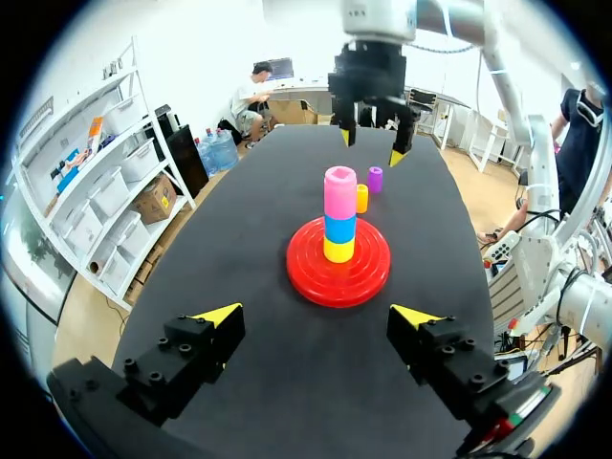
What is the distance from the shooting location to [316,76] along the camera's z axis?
2210 millimetres

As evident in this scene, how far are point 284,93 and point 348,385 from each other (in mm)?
3225

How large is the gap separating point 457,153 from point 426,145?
7.154 ft

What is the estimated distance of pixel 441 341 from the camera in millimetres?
61

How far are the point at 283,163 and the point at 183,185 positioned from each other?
138.1 centimetres

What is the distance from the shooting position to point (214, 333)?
0.070m

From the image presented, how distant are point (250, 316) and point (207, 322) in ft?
0.742

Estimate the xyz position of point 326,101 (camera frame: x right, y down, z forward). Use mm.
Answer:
(164, -1948, 2510)

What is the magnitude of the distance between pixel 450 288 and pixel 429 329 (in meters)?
0.283

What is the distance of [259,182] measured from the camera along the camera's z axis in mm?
509

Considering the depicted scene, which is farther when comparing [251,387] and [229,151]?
[229,151]

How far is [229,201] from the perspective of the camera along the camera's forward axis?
0.464m

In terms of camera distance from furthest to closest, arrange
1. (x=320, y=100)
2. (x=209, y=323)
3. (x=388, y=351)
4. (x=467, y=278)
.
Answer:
(x=320, y=100), (x=467, y=278), (x=388, y=351), (x=209, y=323)

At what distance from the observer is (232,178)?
53.4 centimetres

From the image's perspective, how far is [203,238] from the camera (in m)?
0.383

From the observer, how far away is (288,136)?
2.373 ft

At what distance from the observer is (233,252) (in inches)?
14.01

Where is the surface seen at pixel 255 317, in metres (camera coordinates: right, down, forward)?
(-0.089, 0.125, 0.272)

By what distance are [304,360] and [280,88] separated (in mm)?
2697

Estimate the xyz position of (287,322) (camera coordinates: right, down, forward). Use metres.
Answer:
(-0.040, 0.127, 0.267)

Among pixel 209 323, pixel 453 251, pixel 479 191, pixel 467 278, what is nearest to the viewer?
pixel 209 323

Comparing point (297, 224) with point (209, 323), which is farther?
point (297, 224)
